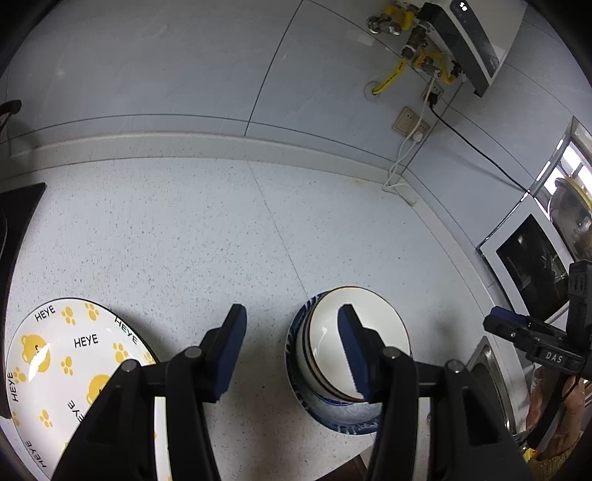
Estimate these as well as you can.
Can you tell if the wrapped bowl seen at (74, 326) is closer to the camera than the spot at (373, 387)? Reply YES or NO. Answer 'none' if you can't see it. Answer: none
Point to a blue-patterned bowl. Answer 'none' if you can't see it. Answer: (333, 414)
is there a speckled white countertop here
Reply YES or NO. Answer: YES.
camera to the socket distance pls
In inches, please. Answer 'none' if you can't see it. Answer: 21.4 inches from the camera.
